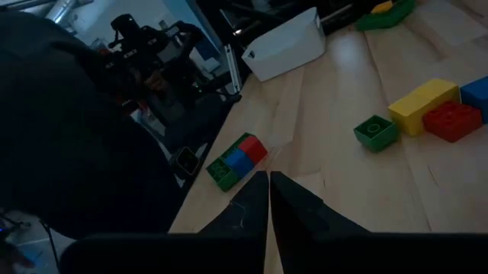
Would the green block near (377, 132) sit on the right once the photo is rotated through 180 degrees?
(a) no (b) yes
a
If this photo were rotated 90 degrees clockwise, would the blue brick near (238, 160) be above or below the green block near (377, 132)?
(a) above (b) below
a
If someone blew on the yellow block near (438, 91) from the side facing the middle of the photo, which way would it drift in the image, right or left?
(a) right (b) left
a
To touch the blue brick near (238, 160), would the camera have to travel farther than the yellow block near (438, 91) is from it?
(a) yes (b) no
a
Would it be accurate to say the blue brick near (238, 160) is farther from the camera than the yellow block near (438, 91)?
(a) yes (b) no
a
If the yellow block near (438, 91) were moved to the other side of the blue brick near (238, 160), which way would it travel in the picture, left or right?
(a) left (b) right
a
